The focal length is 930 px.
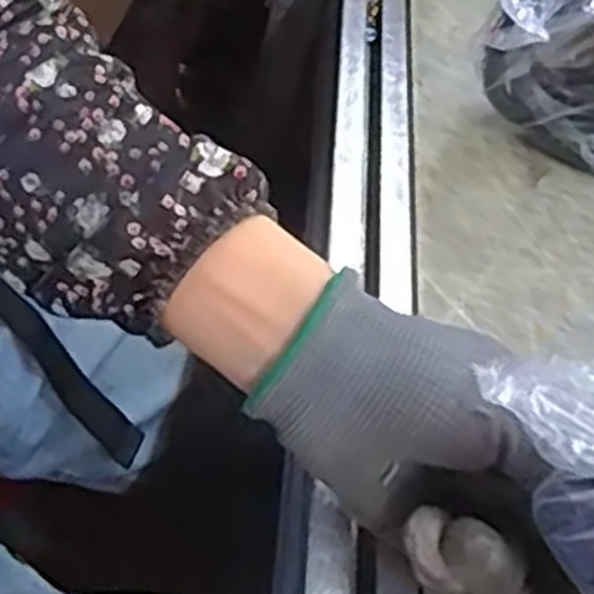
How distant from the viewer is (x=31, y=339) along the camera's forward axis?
499mm

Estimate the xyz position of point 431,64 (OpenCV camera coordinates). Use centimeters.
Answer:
(8.0, -14.0, 55.1)

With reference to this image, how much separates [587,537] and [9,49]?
0.858 feet

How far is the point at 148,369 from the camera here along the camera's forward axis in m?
0.58

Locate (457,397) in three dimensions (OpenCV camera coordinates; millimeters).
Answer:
(49, 30, 304)

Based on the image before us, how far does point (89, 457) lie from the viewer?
564 millimetres

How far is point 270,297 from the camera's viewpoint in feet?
1.06

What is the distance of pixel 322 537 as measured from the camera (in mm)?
354

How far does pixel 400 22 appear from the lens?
571 mm

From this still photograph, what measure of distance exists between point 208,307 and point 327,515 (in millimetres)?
91

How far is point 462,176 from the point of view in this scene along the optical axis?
493 millimetres

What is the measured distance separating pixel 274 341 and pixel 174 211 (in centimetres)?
5.7

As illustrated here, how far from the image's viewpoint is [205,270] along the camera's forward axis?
0.33 meters

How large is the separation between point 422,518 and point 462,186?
0.713ft

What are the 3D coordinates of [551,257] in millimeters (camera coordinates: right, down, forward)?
(124, -21, 469)

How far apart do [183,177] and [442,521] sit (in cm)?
14.2

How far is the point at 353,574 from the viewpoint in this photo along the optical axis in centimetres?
35.4

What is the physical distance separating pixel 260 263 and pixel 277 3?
436 mm
